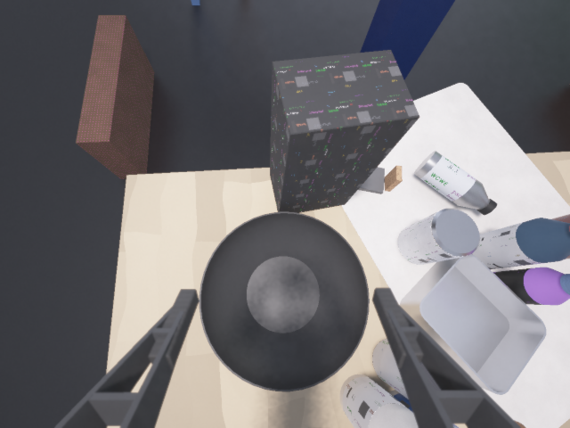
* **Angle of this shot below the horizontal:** 72 degrees
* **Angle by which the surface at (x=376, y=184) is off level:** 0 degrees
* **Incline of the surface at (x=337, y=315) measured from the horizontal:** 42 degrees
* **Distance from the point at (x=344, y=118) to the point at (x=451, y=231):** 255mm
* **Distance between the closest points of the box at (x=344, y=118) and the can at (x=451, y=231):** 114mm
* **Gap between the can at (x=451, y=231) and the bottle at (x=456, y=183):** 76mm
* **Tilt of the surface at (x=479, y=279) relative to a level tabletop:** 90 degrees
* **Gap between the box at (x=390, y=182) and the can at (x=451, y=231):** 76mm
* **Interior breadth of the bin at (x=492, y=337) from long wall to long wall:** 135mm
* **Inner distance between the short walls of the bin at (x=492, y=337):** 154mm
